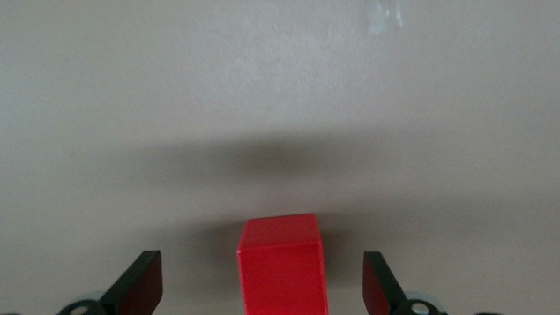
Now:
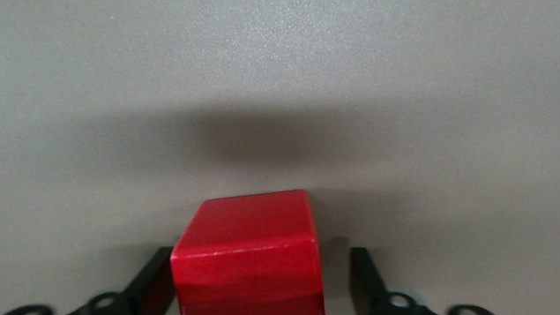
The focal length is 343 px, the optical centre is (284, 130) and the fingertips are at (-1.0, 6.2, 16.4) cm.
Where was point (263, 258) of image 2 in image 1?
[288, 253]
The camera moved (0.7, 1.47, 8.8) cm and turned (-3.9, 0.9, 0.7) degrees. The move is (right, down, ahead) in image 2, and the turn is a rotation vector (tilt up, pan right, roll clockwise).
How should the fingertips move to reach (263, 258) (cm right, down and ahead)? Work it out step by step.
Match in image 1: (288, 253)
Lens distortion: small
With the camera's turn undone = (288, 253) rotated by (3.9, -0.9, -0.7) degrees = (284, 227)
Disparity in y = 227 − 258 = -31 px
Pixels from centre = 227 − 130 = 97 px
Depth = (focal length × move down − pixels from centre × move ahead) ÷ disparity = (343 × 1.47 − 97 × 8.8) ÷ (-31) = (504.21 − 853.6) ÷ (-31) = -349.39 ÷ (-31) = 11.3 cm
Right of the camera = (x − centre x) × depth ÷ focal length = (263 − 284) × 11.3 ÷ 343 = -0.7 cm
Down from the camera = (y − centre y) × depth ÷ focal length = (258 − 130) × 11.3 ÷ 343 = 4.2 cm
From the fingertips = (right, down, depth) − fingertips = (-0.7, 4.2, 11.3) − (-1.0, 6.2, 16.4) = (0.3, -2.0, -5.1) cm
Between the fingers? no
